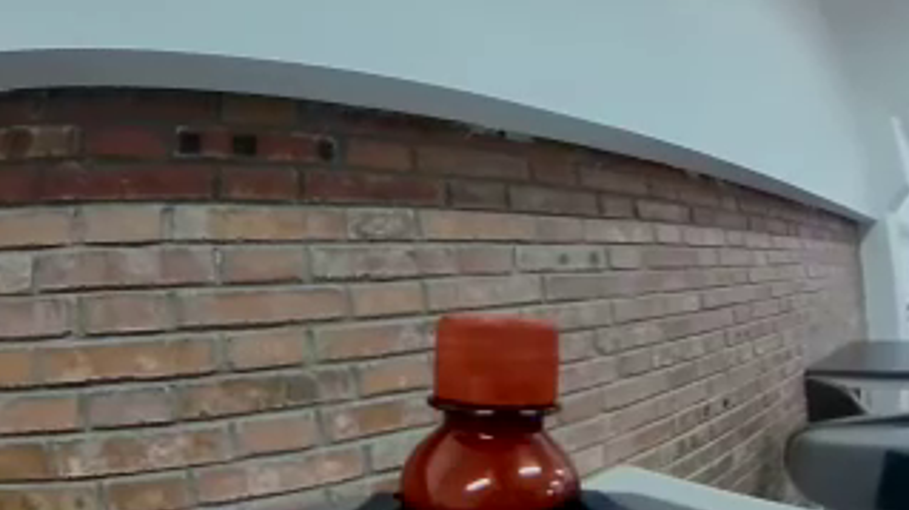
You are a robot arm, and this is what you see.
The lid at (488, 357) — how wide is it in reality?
0.027 meters
